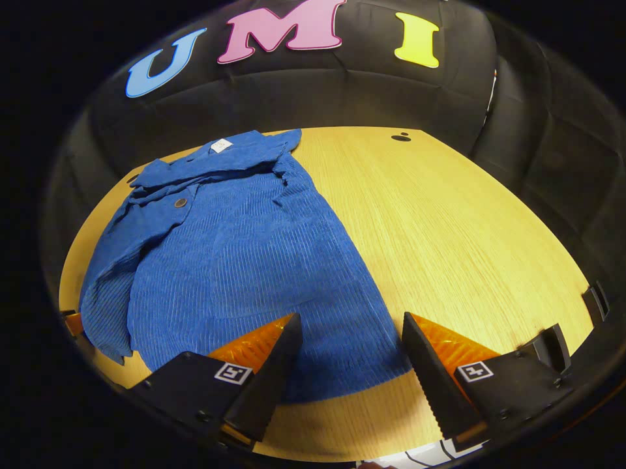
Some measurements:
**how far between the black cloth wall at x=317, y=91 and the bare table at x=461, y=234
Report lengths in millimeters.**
577 millimeters

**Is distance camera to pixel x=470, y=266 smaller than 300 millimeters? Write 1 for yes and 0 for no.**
1

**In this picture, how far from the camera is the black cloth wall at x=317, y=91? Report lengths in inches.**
18.9 inches

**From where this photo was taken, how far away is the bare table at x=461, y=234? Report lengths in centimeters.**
20.5 centimeters

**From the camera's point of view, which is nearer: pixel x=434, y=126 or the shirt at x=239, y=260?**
the shirt at x=239, y=260

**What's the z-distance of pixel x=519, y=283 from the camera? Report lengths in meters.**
0.140 meters

